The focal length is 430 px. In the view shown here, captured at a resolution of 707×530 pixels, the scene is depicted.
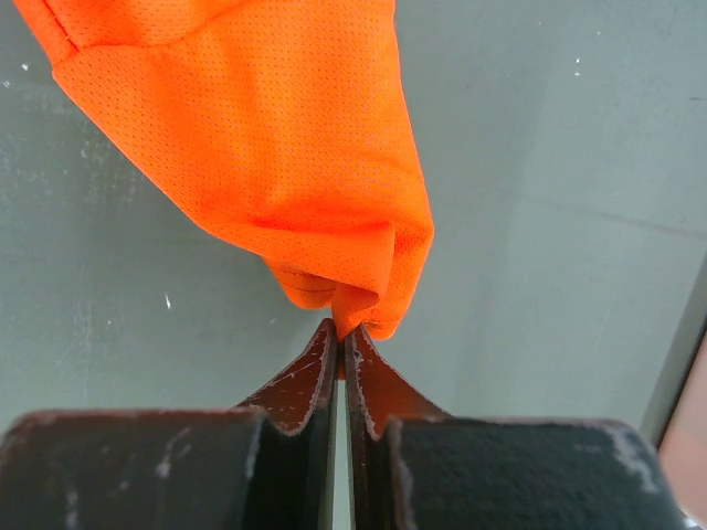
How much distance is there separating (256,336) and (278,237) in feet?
0.159

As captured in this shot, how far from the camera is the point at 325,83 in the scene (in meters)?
0.126

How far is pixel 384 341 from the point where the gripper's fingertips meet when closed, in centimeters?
4.2

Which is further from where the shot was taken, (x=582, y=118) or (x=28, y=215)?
(x=582, y=118)

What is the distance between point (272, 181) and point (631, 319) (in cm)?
22.6

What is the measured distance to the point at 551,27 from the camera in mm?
174

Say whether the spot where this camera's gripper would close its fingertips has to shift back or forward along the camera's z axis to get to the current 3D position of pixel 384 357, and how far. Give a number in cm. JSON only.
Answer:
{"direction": "forward", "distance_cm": 3.9}

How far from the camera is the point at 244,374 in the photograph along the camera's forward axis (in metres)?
0.165

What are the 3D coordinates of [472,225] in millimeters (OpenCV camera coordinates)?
(51, -18, 186)

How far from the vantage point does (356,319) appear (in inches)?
5.39

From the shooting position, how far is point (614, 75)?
0.633ft

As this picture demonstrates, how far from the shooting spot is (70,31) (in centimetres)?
10.6

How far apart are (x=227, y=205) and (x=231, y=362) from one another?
0.210 feet

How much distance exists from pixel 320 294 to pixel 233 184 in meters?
0.046

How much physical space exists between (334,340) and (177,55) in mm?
87

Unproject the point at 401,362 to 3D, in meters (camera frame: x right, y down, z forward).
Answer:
(0.021, 0.042, 0.192)

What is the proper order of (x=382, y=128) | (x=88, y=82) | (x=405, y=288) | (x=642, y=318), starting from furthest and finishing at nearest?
(x=642, y=318)
(x=405, y=288)
(x=382, y=128)
(x=88, y=82)

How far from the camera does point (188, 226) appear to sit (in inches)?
5.61

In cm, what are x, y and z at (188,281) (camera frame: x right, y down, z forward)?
(-5.6, 0.4, 14.7)

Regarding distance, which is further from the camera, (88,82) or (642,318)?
(642,318)

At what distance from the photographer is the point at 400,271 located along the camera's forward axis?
0.151m

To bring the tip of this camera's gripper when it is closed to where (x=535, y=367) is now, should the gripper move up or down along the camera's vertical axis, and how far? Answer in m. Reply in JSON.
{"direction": "down", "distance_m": 0.032}

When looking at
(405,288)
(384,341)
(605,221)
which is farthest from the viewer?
(605,221)

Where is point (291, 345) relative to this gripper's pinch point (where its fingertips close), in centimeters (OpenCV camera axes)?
(-2.1, 1.0, 2.0)

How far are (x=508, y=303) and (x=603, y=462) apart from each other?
0.184m

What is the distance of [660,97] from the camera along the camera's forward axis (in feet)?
0.681

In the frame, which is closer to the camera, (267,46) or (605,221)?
(267,46)
